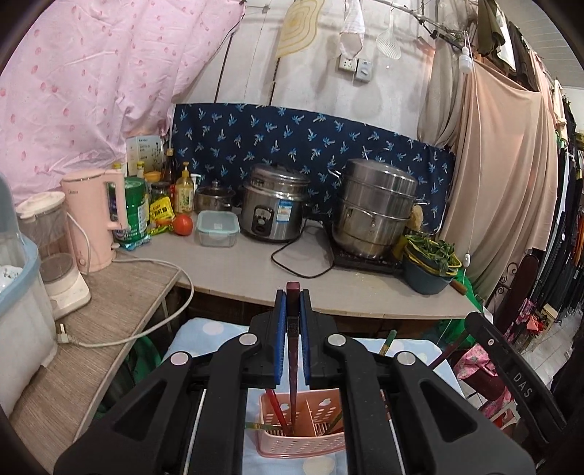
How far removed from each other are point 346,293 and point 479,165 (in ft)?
3.041

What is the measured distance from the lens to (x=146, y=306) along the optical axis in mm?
378

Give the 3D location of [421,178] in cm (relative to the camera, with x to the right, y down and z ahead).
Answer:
(63.8, -29.2, 95.5)

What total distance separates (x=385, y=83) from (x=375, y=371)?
50.68 inches

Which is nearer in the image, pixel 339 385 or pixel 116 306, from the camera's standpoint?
pixel 339 385

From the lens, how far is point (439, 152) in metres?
0.913

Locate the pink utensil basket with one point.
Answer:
[303, 444]

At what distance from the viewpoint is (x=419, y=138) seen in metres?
1.010

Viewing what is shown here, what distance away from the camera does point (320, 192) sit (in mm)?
1056

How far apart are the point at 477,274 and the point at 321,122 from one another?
1252 millimetres

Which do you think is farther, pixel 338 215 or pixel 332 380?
pixel 338 215

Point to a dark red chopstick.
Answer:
(292, 369)

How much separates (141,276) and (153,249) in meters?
0.186

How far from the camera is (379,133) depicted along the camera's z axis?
2.978 ft

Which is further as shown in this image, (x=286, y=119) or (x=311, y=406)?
(x=286, y=119)

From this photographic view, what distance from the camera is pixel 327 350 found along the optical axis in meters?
0.073

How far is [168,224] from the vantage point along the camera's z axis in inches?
28.30

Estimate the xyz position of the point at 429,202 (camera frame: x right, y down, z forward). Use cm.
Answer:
(66.8, -16.6, 94.0)

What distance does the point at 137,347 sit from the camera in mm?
478

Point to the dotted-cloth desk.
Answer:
(199,329)
